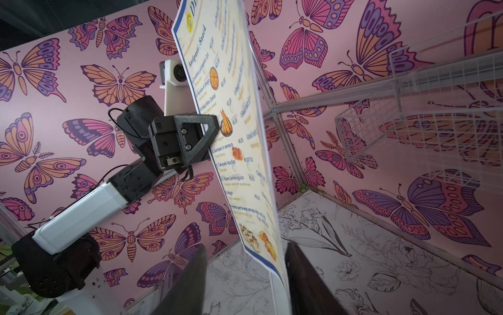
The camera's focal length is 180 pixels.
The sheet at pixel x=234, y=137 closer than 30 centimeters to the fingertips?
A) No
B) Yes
B) Yes
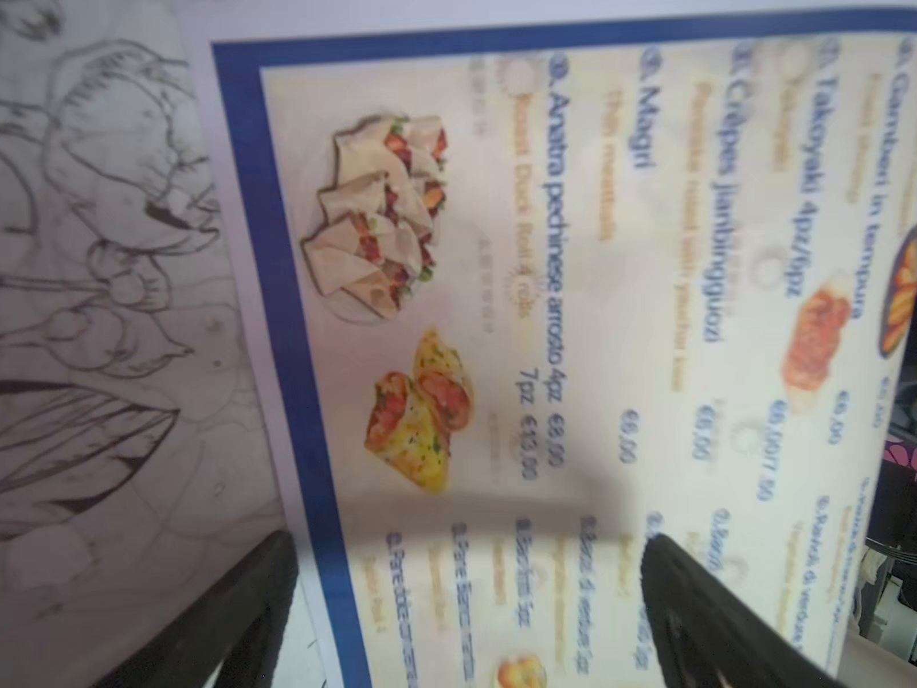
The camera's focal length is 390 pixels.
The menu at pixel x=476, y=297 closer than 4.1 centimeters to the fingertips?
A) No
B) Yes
A) No
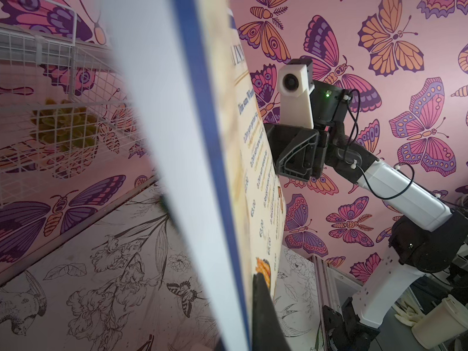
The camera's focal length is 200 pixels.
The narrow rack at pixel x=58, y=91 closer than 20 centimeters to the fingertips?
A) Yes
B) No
B) No
